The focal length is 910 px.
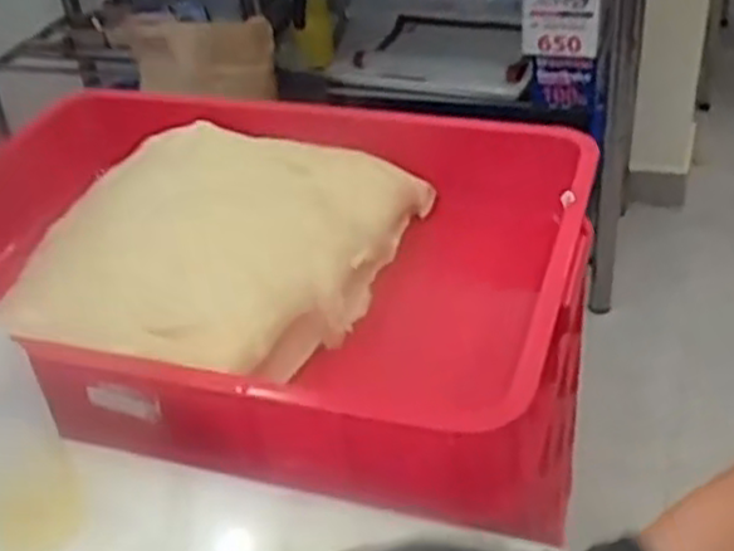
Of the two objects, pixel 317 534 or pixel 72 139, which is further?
pixel 72 139

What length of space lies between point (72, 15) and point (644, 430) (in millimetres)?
1763

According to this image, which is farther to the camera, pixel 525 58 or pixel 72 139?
pixel 525 58

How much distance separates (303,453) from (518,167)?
403mm

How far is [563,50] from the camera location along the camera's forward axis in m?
1.66

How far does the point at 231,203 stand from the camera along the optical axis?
2.538ft

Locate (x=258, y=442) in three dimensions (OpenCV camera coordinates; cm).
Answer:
(-7.6, 11.6, 63.7)

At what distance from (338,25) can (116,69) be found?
52.9cm

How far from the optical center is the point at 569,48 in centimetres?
165.1

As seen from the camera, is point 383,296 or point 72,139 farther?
point 72,139

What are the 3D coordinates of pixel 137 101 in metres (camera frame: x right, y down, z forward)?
(-0.242, -0.184, 0.970)

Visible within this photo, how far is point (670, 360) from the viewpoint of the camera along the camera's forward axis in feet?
6.19

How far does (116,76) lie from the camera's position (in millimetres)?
2136

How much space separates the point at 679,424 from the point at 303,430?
1149 millimetres

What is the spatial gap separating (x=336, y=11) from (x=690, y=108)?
0.89 m

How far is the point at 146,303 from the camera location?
0.74 m

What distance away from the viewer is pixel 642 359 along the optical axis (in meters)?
1.86

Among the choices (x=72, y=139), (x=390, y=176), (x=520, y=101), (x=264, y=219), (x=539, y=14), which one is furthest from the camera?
(x=520, y=101)

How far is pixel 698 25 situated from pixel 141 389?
190.4 cm

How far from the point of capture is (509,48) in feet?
5.95

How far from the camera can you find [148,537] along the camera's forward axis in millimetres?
579

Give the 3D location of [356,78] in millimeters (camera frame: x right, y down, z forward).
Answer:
(-22, -410, 1900)

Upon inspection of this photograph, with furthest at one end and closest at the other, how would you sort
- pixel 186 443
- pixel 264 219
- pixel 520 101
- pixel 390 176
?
pixel 520 101 > pixel 390 176 > pixel 264 219 > pixel 186 443
